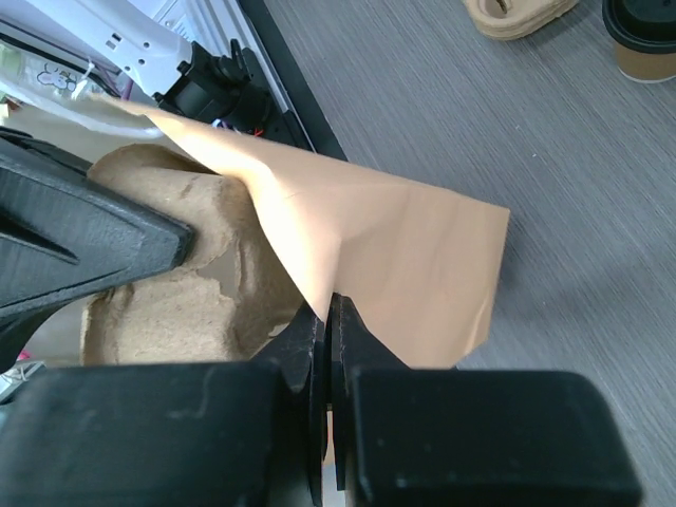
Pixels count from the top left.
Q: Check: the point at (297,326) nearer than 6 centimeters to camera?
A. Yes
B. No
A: B.
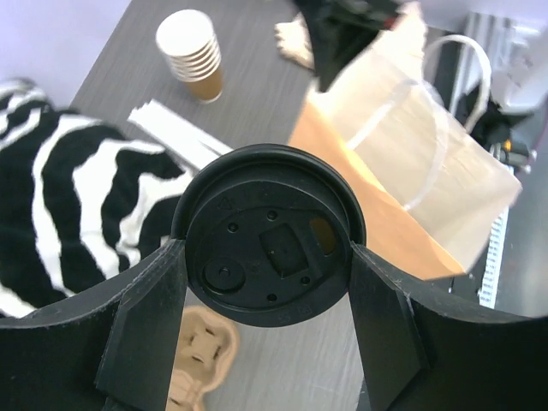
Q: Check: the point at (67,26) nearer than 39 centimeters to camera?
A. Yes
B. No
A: B.
